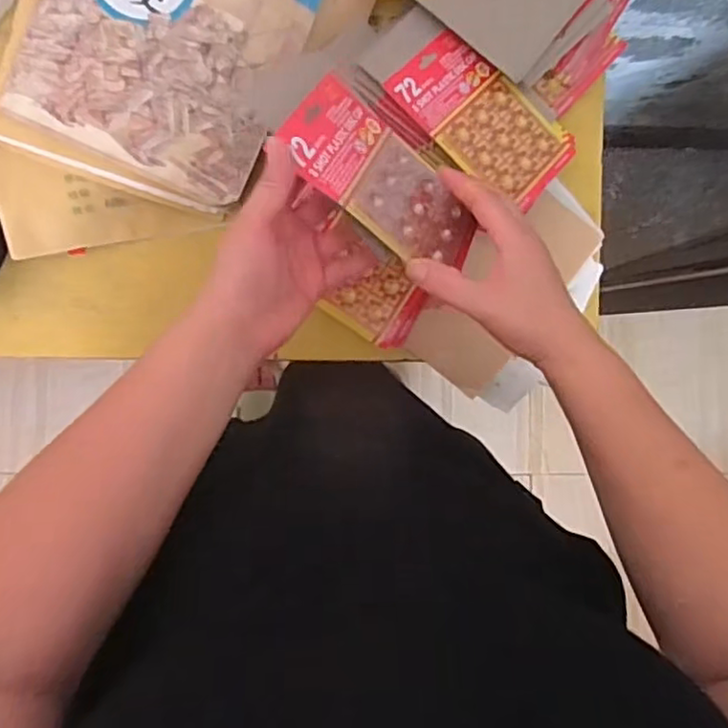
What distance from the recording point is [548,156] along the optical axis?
0.53m

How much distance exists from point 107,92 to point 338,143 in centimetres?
19.9

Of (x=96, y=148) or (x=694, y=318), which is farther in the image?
(x=694, y=318)

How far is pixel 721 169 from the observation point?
1.36 meters

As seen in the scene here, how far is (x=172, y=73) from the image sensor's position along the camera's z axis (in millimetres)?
475

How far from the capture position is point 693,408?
138.3 cm

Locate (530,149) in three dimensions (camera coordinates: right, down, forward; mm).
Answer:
(140, -181, 523)

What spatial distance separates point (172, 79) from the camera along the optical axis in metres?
0.48

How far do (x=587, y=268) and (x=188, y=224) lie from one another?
359 millimetres

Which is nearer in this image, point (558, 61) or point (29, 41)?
point (29, 41)

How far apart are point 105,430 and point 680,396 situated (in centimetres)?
132.8

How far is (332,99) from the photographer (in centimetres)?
41.8

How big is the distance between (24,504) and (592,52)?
54.1 centimetres

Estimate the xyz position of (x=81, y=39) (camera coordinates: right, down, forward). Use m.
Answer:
(-0.208, -0.240, 0.455)

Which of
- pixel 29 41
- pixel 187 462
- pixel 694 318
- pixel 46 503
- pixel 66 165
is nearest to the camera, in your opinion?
pixel 46 503

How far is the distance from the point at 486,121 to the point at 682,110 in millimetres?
894

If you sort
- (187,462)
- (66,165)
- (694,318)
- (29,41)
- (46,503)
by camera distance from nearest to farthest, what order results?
(46,503), (187,462), (29,41), (66,165), (694,318)

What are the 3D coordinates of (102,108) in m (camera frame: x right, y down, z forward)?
(-0.198, -0.195, 0.474)

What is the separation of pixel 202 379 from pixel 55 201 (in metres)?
0.26

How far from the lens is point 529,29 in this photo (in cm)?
49.9

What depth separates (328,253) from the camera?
0.43 metres

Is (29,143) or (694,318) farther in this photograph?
(694,318)

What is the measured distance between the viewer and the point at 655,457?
1.207ft
